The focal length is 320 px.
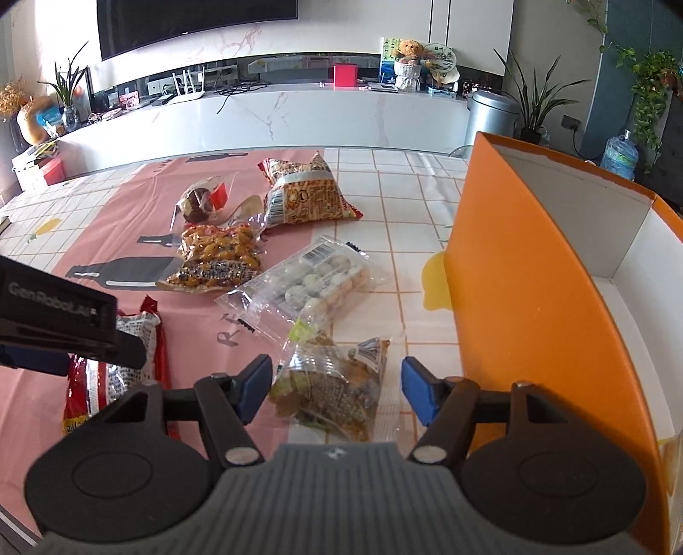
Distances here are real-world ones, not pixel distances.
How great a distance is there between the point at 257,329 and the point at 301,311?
34 millimetres

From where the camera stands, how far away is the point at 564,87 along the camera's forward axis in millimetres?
1351

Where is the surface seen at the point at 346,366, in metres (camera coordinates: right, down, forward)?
(0.004, 0.036, 0.141)

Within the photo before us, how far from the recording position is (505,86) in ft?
4.711

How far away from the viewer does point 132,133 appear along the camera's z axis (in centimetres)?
137.9

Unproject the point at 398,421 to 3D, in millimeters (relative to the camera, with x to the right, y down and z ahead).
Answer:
(34, 75, 166)

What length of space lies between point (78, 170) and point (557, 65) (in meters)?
3.127

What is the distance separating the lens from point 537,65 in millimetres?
1300

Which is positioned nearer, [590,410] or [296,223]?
[590,410]

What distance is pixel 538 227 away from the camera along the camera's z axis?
0.365ft

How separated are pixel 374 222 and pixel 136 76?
2044mm

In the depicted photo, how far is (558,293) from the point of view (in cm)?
9.6

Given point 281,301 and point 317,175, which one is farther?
point 317,175

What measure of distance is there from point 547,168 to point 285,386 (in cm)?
23.6

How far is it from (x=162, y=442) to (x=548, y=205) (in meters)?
0.284

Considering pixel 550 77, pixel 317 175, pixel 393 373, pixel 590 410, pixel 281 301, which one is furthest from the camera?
pixel 550 77

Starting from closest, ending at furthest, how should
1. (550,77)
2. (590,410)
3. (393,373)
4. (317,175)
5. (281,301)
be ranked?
(590,410) → (393,373) → (281,301) → (317,175) → (550,77)

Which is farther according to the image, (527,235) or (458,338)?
(458,338)

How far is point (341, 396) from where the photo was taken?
0.135 metres

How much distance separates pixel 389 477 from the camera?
0.162 feet

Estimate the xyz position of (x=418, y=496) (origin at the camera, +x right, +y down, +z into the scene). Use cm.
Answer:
(1.4, 3.5, 4.4)

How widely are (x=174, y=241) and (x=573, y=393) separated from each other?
1.054 feet

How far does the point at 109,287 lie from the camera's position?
235 millimetres
